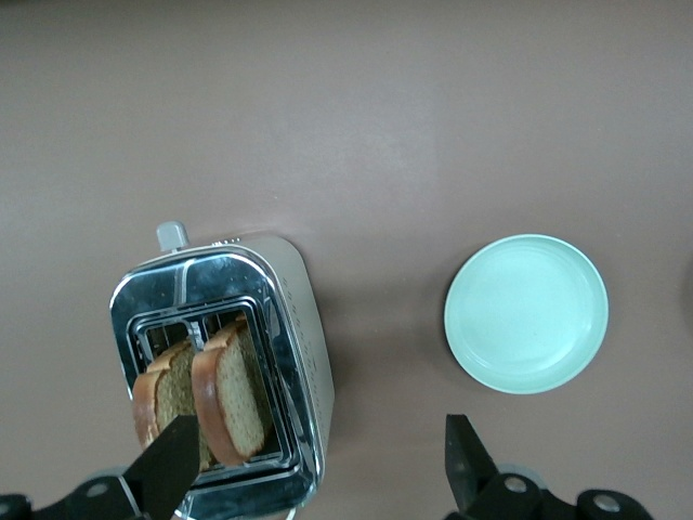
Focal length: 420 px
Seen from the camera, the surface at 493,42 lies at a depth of 489 mm.
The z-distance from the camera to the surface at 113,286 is 535 mm.
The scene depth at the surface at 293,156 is 510 mm.
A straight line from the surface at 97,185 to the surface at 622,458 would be 766 mm long.
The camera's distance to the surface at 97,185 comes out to 519 mm.
